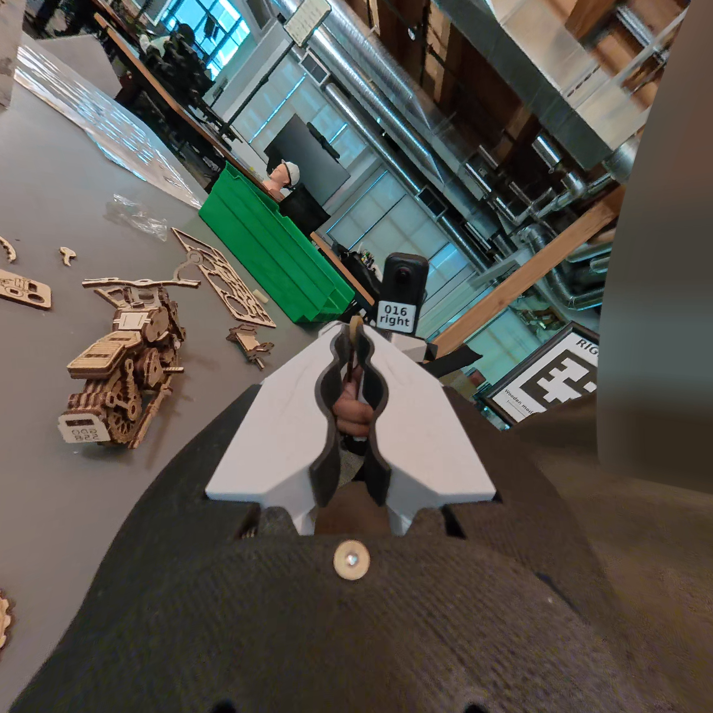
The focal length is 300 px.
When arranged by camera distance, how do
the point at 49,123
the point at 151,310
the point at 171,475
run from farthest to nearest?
the point at 49,123
the point at 151,310
the point at 171,475

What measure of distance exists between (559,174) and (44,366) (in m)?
3.382

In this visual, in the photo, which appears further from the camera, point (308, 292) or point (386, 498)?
point (308, 292)

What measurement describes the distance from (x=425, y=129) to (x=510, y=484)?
5447 millimetres

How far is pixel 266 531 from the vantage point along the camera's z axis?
0.058 meters

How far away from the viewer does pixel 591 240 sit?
2.638 meters

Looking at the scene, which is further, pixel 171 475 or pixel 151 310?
pixel 151 310

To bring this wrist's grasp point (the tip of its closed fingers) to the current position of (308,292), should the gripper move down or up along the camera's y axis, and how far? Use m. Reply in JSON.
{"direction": "up", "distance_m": 0.097}

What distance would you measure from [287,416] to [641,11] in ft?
12.239

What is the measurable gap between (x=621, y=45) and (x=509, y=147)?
145.4cm

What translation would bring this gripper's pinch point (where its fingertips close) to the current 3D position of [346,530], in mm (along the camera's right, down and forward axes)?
(-7, 145, 71)

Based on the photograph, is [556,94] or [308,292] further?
[556,94]

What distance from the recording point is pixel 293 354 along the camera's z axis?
432 mm

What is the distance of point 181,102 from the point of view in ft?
6.522

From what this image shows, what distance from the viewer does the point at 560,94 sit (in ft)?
6.612

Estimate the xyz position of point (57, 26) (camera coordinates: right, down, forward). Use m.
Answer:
(-3.322, -3.656, 3.318)

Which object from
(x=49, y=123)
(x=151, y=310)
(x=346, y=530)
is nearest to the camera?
(x=151, y=310)

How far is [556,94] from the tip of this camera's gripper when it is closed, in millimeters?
2912

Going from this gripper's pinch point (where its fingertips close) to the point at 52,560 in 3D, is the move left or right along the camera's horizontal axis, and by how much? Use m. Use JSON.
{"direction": "left", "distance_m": 0.113}

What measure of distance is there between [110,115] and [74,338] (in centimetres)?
61.6

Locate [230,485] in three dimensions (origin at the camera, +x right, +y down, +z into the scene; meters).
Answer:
(-0.028, 0.028, 0.066)

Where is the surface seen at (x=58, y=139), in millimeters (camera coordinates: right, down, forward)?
(-329, -239, 330)

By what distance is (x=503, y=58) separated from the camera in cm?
216.8

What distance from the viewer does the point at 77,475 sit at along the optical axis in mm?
135

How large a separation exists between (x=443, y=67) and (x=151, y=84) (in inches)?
124.33

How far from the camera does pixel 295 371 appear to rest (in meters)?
0.101

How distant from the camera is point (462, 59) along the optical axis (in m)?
3.629
